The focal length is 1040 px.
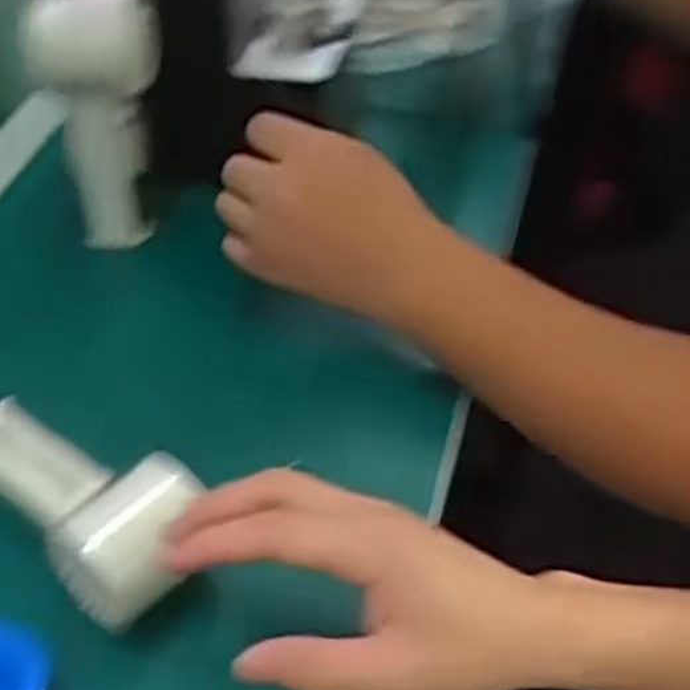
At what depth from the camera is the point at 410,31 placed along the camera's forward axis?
0.925 m

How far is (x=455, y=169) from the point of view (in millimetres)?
822

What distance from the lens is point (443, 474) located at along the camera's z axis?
577 millimetres

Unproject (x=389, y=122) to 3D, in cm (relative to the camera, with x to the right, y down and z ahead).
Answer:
(2.8, -15.6, 79.7)

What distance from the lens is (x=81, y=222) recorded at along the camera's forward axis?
667mm

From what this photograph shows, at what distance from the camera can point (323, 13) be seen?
75.2cm

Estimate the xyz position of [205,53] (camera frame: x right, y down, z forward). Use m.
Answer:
(-0.086, -0.170, 0.650)

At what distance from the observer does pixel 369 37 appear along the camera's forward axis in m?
0.903

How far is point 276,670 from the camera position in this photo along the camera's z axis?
1.215ft

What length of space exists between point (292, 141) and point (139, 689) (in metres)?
0.289

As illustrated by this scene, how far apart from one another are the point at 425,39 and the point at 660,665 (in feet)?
2.101

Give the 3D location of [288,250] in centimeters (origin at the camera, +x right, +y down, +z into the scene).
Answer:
(-3.1, -4.7, 55.4)

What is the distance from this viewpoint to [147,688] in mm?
408

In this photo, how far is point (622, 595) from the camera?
1.339ft
